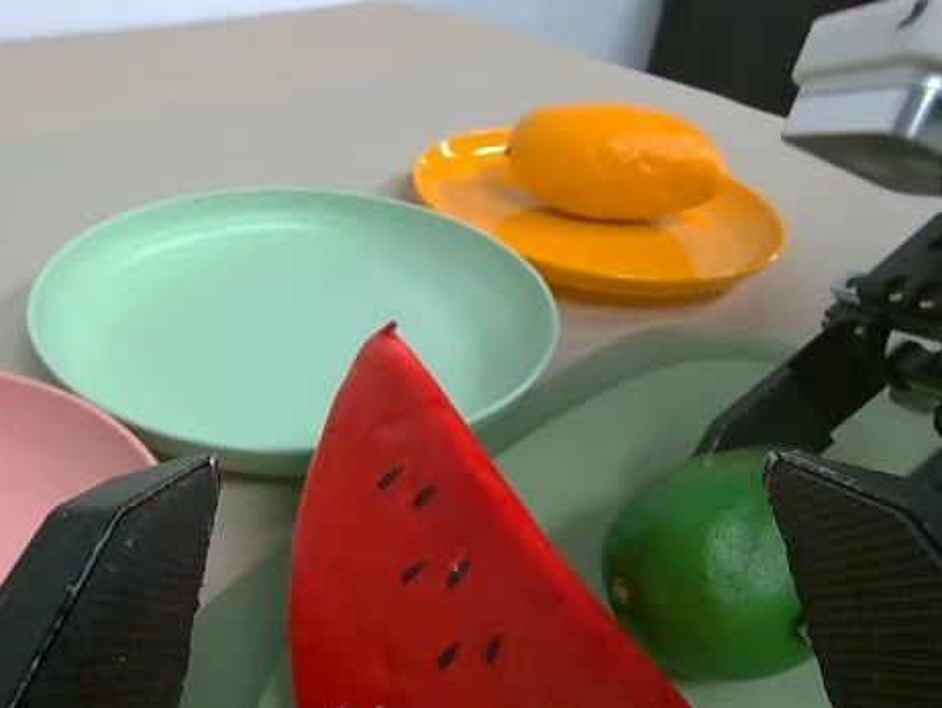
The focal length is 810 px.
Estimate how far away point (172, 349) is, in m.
0.303
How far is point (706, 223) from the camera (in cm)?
43.4
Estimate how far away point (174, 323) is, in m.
0.318
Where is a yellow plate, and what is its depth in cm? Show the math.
Pixel: (696, 254)
Endpoints: (414, 181), (772, 260)
Size in the image = √((772 − 414)² + (260 − 181)²) = 367 px
True size ≈ 18.5 cm
Distance from the camera = focal length × true size / size in the image = 810 × 18.5 / 367 = 40.8 cm
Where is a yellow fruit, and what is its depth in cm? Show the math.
Pixel: (606, 162)
Endpoints: (510, 162), (722, 162)
Size in the image = 722 − 510 = 212 px
True size ≈ 10.9 cm
Distance from the camera = focal length × true size / size in the image = 810 × 10.9 / 212 = 41.6 cm
